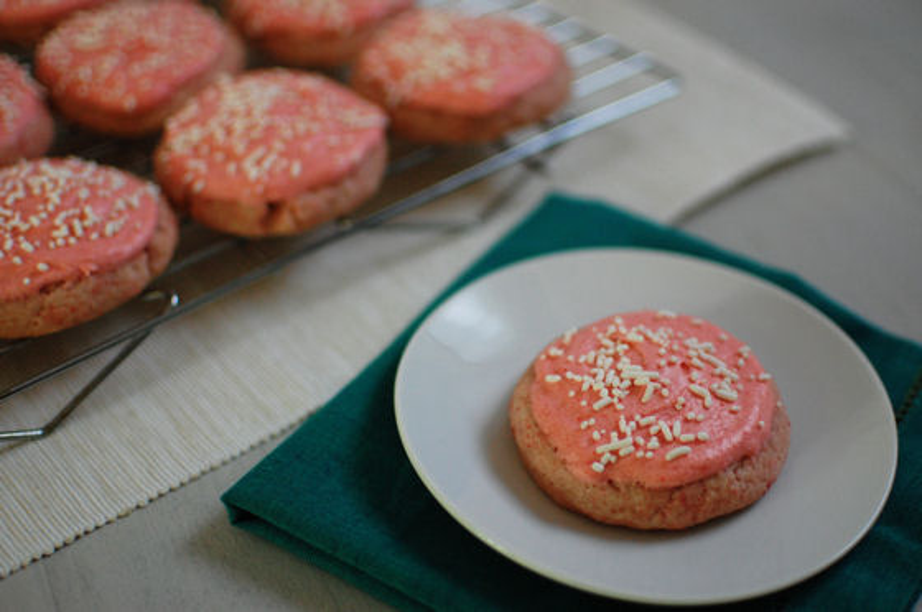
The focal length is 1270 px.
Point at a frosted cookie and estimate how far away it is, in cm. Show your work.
Location: (651, 423)
Edges: (509, 410), (789, 433)
Apparent size = √((789 − 509)² + (433 − 410)²) = 281 px
Actual size ≈ 8.4 cm
Depth = focal length × actual size / apparent size = 1270 × 8.4 / 281 = 38.0 cm
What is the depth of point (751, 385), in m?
0.39
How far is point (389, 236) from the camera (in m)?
0.52
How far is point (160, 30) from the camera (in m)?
0.54
